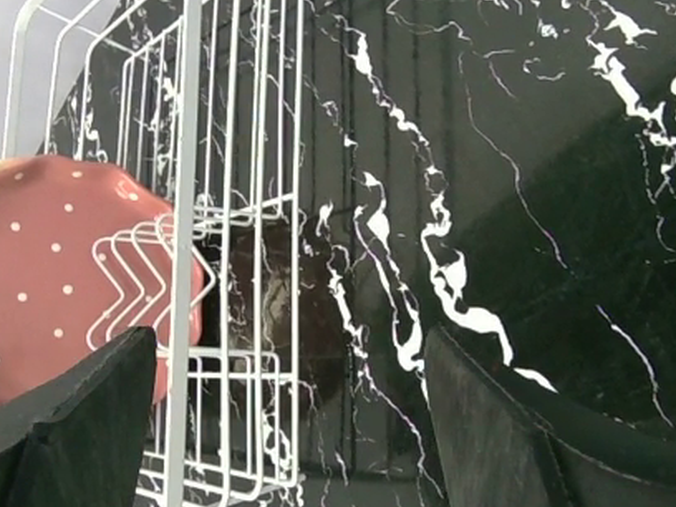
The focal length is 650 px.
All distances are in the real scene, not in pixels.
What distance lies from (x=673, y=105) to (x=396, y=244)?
0.152 m

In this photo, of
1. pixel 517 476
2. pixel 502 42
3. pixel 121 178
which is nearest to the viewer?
pixel 517 476

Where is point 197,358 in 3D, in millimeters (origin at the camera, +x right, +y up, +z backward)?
(-107, -80, -490)

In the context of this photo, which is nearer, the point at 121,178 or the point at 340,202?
the point at 340,202

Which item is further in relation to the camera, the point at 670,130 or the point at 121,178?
the point at 121,178

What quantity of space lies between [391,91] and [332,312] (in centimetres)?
13.6

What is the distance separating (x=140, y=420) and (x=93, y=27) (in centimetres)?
69.2

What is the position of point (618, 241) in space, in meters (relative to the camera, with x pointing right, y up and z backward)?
(0.118, 0.005, -0.280)

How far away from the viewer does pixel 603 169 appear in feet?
0.946

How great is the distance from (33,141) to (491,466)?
2.800 feet

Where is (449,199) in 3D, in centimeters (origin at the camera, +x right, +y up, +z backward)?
(5.8, 2.8, -34.5)

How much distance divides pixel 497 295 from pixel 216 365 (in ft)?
0.784

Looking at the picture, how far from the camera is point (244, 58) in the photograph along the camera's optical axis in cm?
50.3

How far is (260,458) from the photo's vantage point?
0.383m

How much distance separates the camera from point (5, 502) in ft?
0.232

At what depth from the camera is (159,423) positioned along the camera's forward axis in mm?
486

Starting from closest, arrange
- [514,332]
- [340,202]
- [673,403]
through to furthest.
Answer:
[673,403] < [514,332] < [340,202]

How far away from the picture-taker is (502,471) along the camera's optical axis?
98 millimetres

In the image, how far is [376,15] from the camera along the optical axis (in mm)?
403

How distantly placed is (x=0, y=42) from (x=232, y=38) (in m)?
0.357

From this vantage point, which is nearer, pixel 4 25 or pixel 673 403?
pixel 673 403

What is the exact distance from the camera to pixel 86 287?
452 millimetres

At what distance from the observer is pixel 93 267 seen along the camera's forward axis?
1.498ft
